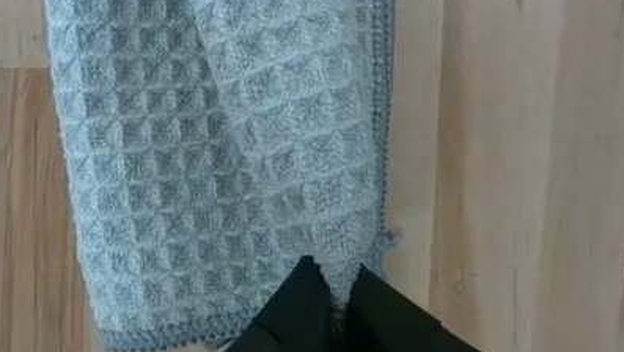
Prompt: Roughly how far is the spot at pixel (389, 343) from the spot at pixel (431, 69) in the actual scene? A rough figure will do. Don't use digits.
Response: one hundred eleven millimetres

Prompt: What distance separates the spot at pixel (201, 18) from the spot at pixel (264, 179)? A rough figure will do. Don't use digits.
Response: thirty-six millimetres

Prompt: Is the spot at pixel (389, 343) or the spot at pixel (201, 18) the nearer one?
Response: the spot at pixel (389, 343)

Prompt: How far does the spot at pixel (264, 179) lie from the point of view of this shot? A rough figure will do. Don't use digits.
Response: one hundred nine millimetres

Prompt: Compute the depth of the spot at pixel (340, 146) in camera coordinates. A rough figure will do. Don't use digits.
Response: one hundred six millimetres

